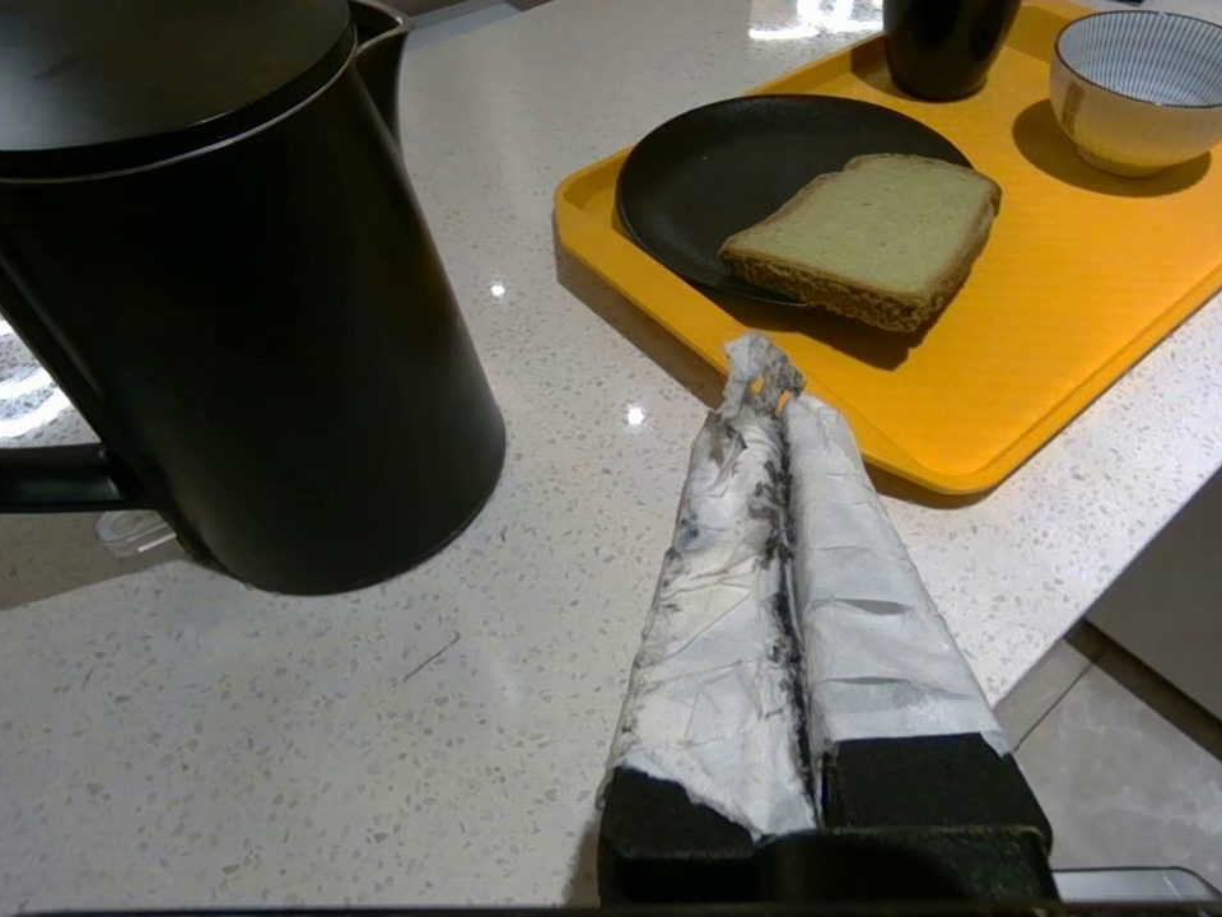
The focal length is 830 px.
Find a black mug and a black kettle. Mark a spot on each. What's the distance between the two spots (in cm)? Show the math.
Black mug: at (945, 46), depth ≈ 51.8 cm
Black kettle: at (141, 148), depth ≈ 19.2 cm
Offset across the image ≈ 34.5 cm
Depth offset = 51.8 − 19.2 = 32.6 cm
Total distance = √(offset across the image² + depth offset²) = √(34.5² + 32.6²) = 47.5 cm
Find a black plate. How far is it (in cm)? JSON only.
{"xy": [730, 157], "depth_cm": 49.7}
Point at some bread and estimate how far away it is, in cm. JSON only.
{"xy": [866, 246], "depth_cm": 39.3}
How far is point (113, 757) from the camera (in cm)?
28.3
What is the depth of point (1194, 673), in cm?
102.7
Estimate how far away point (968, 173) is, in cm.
43.7
